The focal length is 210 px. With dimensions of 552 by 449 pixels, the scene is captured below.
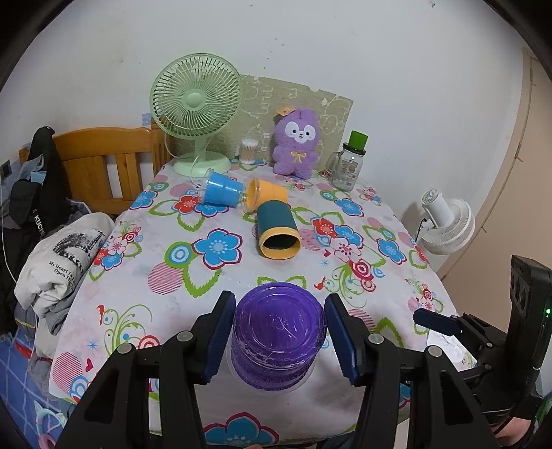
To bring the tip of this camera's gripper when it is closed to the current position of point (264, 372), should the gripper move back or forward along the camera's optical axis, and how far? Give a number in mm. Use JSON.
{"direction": "back", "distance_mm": 24}

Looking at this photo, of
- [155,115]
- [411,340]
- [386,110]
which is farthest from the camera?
[386,110]

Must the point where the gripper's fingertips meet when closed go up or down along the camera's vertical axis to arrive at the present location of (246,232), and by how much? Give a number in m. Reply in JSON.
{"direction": "up", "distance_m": 0.050}

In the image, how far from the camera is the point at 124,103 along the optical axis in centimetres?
45.9

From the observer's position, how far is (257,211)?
1.287 ft

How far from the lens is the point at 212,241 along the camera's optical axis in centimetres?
35.8

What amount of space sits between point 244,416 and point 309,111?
72.7cm

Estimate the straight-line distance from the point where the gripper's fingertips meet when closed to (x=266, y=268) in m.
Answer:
0.21

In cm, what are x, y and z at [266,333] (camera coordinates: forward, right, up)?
(10.5, -0.6, -4.9)

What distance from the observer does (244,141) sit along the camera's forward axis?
0.60 m

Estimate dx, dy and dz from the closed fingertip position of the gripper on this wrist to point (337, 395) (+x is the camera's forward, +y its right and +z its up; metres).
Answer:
(0.067, 0.072, -0.151)

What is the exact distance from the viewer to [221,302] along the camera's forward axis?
0.350 feet

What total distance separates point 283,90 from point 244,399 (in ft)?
2.41

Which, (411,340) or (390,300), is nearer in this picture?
(411,340)

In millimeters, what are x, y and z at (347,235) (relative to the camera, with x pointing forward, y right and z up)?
(447, 153, 12)

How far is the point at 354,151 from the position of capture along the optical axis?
21.63 inches

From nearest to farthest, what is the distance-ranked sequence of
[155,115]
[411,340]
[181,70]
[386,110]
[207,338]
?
[207,338], [411,340], [181,70], [155,115], [386,110]

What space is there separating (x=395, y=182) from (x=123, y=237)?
37.59 inches

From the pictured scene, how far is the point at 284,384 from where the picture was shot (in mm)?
120

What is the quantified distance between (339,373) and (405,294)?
0.21m

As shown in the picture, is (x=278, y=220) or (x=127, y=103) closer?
(x=278, y=220)

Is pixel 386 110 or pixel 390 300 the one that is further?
pixel 386 110

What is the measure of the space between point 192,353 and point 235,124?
0.68m

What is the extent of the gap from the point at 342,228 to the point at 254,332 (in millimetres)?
403

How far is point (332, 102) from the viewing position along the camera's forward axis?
0.57 m

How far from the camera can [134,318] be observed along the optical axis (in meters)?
0.22

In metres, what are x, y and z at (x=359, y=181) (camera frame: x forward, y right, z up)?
(0.745, 0.313, 0.226)
